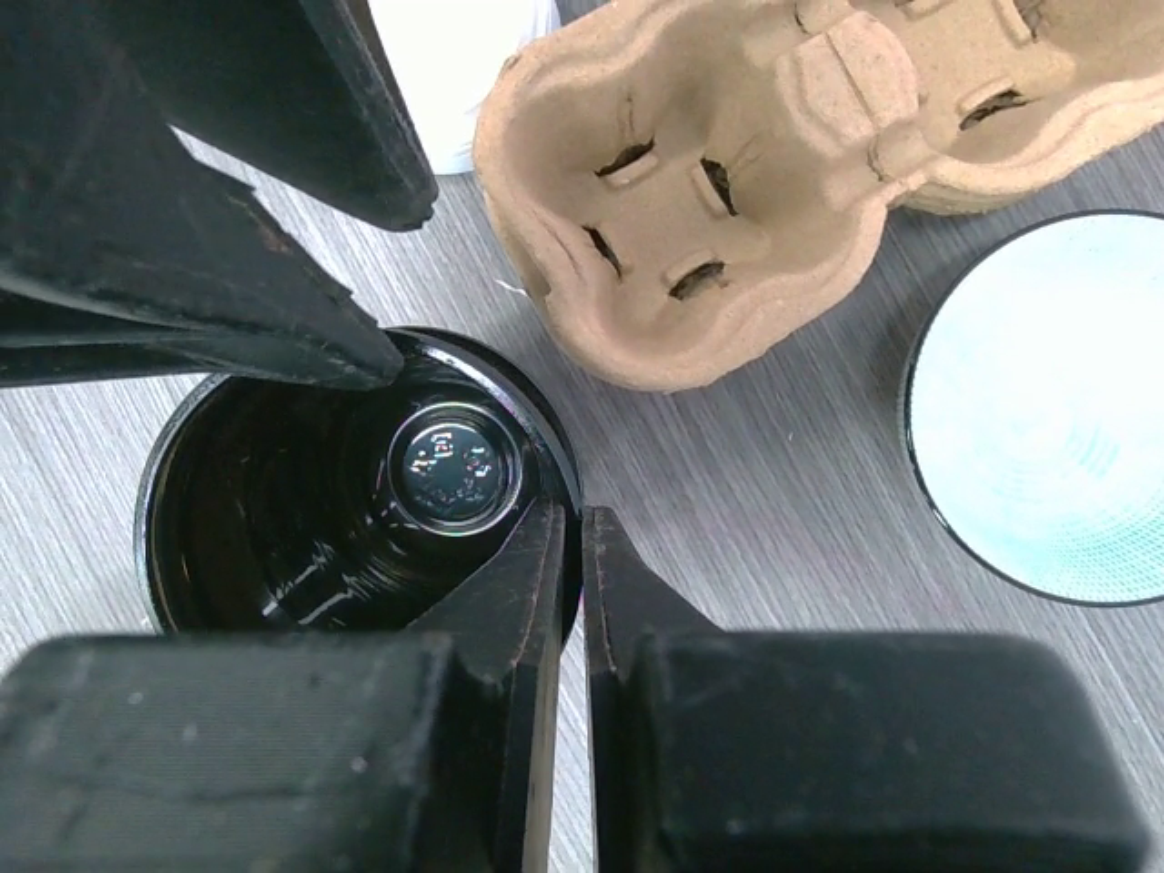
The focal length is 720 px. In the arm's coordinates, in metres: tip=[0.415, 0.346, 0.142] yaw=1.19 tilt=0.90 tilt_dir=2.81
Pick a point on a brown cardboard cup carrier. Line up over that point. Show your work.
Brown cardboard cup carrier: at (697, 162)
Where the gripper would land: (571, 521)
Error right in the picture: about 0.034 m
Error up in the picture: about 0.111 m
Picture right, in the arm's axes = (cos(yaw), sin(yaw)) = (cos(1.19), sin(1.19)) = (0.372, 0.928)
Picture up, in the arm's axes = (-sin(yaw), cos(yaw)) = (-0.928, 0.372)
Move = error right * picture right + error up * picture up = 0.034 * (0.372, 0.928) + 0.111 * (-0.928, 0.372) = (-0.090, 0.073) m
Target = tip + move = (0.415, 0.346) + (-0.090, 0.073) = (0.325, 0.419) m
Length of the move = sqrt((-0.090)^2 + 0.073^2) = 0.116 m
Lined up before the move (within 0.02 m)? 0.116 >= 0.02, so no
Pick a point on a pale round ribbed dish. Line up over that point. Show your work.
Pale round ribbed dish: at (1032, 410)
Where the gripper would land: (571, 521)
Error right in the picture: about 0.152 m
Error up in the picture: about 0.030 m
Picture right, in the arm's axes = (cos(yaw), sin(yaw)) = (cos(1.19), sin(1.19)) = (0.372, 0.928)
Picture up, in the arm's axes = (-sin(yaw), cos(yaw)) = (-0.928, 0.372)
Move = error right * picture right + error up * picture up = 0.152 * (0.372, 0.928) + 0.030 * (-0.928, 0.372) = (0.029, 0.152) m
Target = tip + move = (0.415, 0.346) + (0.029, 0.152) = (0.444, 0.498) m
Length of the move = sqrt(0.029^2 + 0.152^2) = 0.155 m
Lined up before the move (within 0.02 m)? 0.155 >= 0.02, so no
